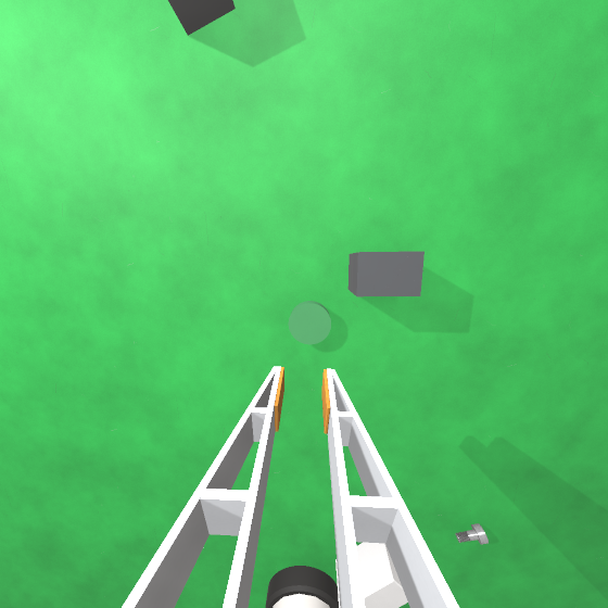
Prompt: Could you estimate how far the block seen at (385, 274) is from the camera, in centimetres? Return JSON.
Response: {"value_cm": 16.0}

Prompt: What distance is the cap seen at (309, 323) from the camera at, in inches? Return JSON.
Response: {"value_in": 7.9}

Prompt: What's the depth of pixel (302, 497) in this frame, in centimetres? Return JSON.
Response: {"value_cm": 25.3}

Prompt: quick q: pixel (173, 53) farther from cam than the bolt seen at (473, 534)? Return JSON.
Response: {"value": false}

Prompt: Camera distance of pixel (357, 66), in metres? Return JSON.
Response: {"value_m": 0.173}

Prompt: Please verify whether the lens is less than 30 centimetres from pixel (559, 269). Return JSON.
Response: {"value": true}

